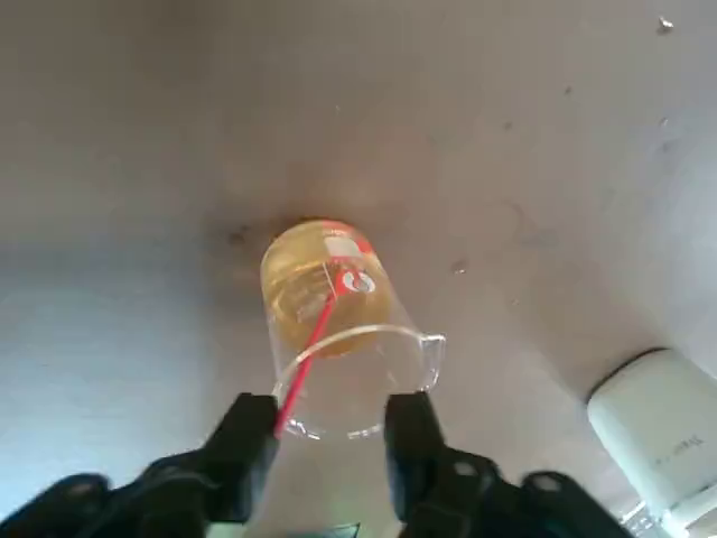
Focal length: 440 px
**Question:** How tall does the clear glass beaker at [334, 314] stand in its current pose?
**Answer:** 3.8 in.

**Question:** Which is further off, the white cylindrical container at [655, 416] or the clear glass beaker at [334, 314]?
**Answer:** The white cylindrical container.

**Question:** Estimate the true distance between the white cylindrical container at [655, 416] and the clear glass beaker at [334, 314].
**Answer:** 15.0 in.

